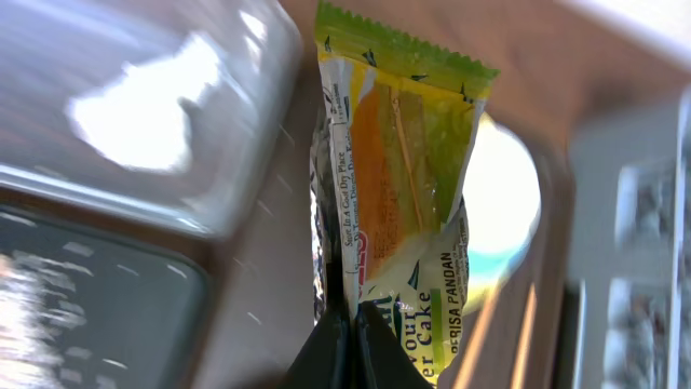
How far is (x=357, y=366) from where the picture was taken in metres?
0.065

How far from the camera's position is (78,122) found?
0.246 metres

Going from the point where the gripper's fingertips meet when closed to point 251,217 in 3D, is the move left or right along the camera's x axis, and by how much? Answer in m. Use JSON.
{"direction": "left", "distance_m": 0.073}

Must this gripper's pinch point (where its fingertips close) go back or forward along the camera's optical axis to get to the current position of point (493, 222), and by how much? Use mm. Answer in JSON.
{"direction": "forward", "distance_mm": 127}

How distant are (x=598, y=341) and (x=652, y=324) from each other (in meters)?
0.043

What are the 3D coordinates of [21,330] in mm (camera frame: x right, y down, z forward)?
(-210, 86, 223)

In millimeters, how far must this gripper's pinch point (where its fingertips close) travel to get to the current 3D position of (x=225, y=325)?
193

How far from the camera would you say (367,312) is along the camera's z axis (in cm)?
8.1

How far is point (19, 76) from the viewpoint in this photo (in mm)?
241

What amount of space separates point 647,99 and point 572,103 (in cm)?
11.0

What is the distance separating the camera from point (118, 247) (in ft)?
0.802

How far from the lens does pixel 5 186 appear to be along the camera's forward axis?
23.2cm

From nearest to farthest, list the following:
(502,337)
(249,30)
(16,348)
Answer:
(16,348) < (249,30) < (502,337)

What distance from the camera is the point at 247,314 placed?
10.24 inches

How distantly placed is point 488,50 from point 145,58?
31.2 centimetres

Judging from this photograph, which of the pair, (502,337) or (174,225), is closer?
(174,225)

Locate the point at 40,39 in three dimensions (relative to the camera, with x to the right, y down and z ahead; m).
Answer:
(-0.219, -0.111, 0.247)

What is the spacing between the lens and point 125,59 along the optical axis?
259 millimetres

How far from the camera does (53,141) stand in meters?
0.242

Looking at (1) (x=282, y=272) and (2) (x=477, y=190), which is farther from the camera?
(1) (x=282, y=272)

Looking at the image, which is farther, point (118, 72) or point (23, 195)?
point (118, 72)

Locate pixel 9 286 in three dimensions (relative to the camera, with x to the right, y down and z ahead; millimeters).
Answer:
(-219, 59, 224)

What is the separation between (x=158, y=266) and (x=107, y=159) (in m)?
0.085

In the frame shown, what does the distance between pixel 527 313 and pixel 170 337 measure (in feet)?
0.983

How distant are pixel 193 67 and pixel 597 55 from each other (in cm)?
42.4

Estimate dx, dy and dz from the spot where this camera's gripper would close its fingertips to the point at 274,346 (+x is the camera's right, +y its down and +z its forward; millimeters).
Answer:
(-54, 80, 167)

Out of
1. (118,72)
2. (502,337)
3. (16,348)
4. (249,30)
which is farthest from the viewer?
(502,337)
